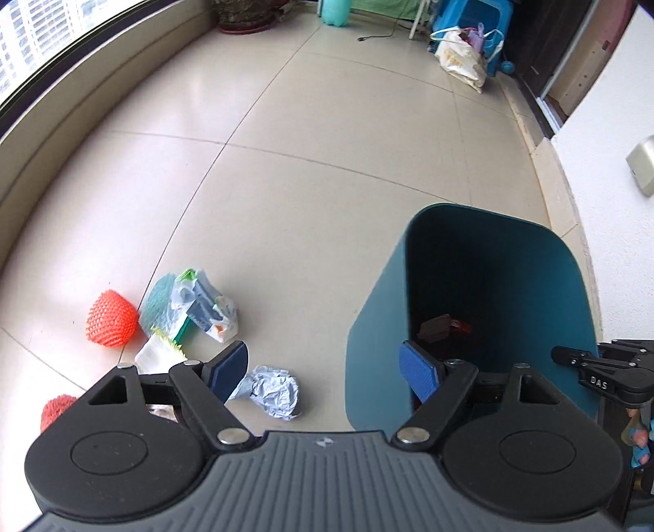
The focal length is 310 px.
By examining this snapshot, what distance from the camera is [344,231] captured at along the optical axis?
577mm

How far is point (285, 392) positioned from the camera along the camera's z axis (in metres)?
0.398

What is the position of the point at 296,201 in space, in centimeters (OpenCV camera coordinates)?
(-5.5, -14.5, 59.5)

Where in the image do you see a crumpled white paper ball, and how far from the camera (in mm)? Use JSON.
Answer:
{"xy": [274, 390], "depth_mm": 401}

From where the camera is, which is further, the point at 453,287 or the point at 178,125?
the point at 178,125

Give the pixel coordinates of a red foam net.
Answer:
[111,319]

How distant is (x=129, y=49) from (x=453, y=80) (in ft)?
3.992

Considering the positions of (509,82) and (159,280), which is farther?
(509,82)

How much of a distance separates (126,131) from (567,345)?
1.023m

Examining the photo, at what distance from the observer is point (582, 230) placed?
552 mm

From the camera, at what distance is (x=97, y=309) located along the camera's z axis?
397 millimetres

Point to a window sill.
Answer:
(82, 107)

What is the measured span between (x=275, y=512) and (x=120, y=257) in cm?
60.2

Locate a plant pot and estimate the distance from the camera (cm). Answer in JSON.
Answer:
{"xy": [245, 18], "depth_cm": 91.9}

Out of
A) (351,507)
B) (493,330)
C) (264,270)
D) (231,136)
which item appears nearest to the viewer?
(351,507)

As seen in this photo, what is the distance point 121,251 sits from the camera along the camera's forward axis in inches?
19.70

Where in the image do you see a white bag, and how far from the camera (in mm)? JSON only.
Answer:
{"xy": [459, 61], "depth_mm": 923}

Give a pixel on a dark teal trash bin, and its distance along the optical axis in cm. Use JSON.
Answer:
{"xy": [568, 286], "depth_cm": 26.3}

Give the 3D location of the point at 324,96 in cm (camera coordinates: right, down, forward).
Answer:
(0.1, -51.8, 78.3)

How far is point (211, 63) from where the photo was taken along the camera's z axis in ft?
2.744

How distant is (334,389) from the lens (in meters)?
0.450

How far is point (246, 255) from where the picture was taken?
1.740ft

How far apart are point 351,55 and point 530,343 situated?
112.9cm
